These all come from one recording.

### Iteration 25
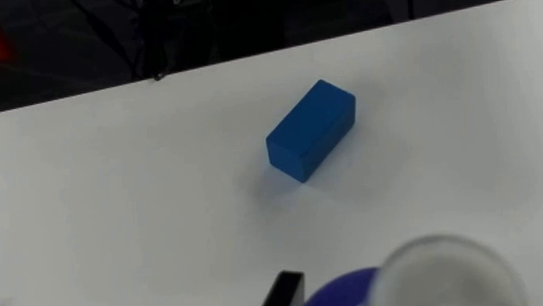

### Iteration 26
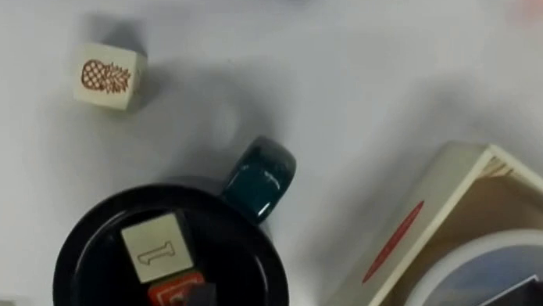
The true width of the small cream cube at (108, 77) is 3.2 centimeters.
